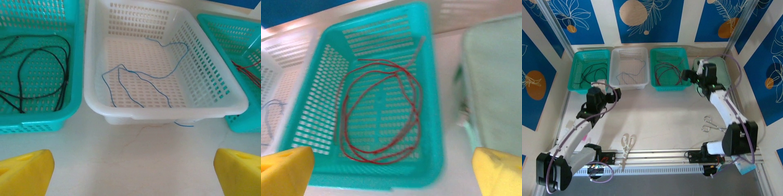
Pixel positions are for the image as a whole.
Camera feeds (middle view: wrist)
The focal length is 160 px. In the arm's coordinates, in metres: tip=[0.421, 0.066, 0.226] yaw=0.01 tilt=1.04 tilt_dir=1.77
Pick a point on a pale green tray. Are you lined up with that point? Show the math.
Pale green tray: at (493, 82)
Spot straight below the gripper: (420, 174)
Gap right in the image ~ 0.111 m
Gap up in the image ~ 0.117 m
Image right, in the arm's axes = (cos(yaw), sin(yaw)) = (cos(0.01), sin(0.01)) = (1.000, 0.010)
Image up, in the arm's axes = (-sin(yaw), cos(yaw)) = (-0.010, 1.000)
Move = gap right * image right + gap up * image up = 0.111 * (1.000, 0.010) + 0.117 * (-0.010, 1.000) = (0.110, 0.118) m
Goal = tip + move = (0.421, 0.066) + (0.110, 0.118) = (0.531, 0.184) m
Distance to move = sqrt(0.110**2 + 0.118**2) = 0.161 m
Lined up (within 0.02 m)? 0.161 >= 0.02, so no
